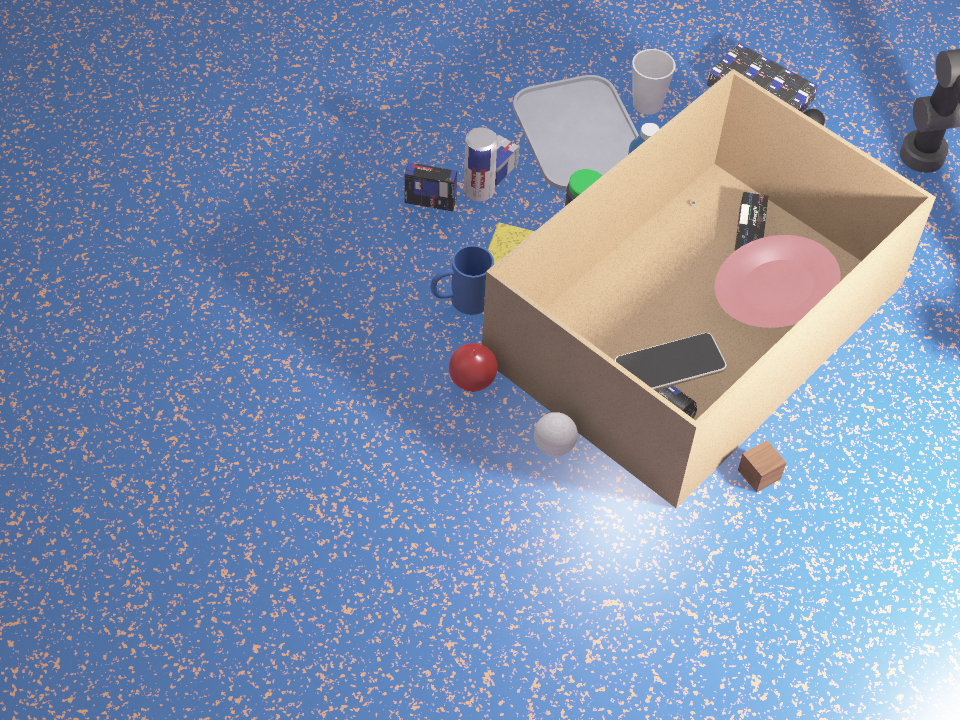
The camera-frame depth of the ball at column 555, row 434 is eight feet.
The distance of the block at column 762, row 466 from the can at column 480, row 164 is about two feet.
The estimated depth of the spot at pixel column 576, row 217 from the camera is eight feet.
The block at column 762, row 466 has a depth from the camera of eight feet.
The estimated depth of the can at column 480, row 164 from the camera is nine feet.
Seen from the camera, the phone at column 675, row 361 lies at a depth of eight feet.
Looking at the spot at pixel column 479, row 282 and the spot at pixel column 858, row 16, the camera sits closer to the spot at pixel column 479, row 282.
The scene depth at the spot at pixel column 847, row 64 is ten feet.
